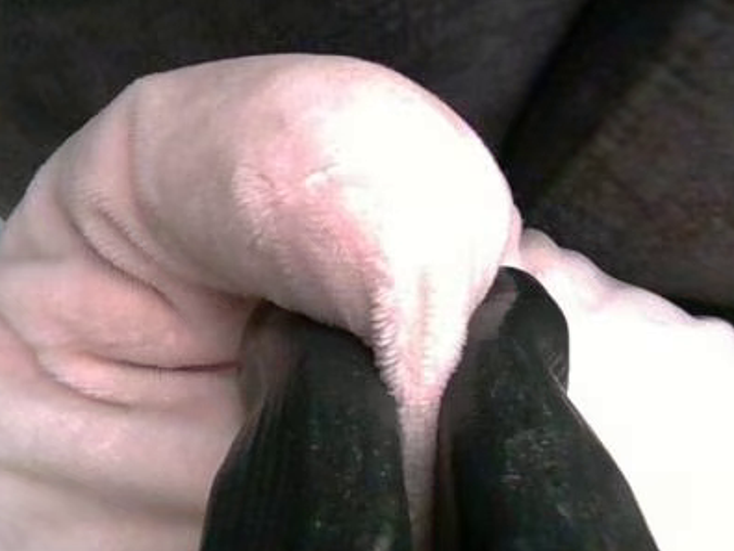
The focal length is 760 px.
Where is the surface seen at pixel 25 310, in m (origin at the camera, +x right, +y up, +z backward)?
(-0.052, -0.005, -0.112)

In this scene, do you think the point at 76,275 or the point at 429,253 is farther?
the point at 76,275

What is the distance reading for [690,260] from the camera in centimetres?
17.7

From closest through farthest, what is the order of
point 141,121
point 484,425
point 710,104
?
point 484,425 → point 141,121 → point 710,104

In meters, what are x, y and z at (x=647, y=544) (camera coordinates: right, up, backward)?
(0.022, -0.021, -0.060)

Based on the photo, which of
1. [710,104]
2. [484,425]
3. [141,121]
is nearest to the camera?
[484,425]

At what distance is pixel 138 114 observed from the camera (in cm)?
9.8

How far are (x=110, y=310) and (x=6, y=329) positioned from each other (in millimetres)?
21

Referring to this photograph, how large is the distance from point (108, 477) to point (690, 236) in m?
0.136

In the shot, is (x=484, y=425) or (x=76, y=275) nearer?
(x=484, y=425)

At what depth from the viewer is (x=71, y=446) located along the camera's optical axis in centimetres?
11.0

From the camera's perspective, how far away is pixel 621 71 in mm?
158

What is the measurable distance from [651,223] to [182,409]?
0.391 ft

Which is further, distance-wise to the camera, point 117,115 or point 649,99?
point 649,99

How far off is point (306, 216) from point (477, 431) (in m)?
0.025

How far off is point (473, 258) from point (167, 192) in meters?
0.040

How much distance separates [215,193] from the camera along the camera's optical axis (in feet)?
0.266

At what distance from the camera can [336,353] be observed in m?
0.070

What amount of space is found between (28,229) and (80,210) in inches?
0.58

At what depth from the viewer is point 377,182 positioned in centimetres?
7.2

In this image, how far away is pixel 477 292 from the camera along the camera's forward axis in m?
0.077

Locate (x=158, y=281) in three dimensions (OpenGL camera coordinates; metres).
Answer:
(-0.029, -0.001, -0.103)

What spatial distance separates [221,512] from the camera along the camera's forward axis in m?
0.061
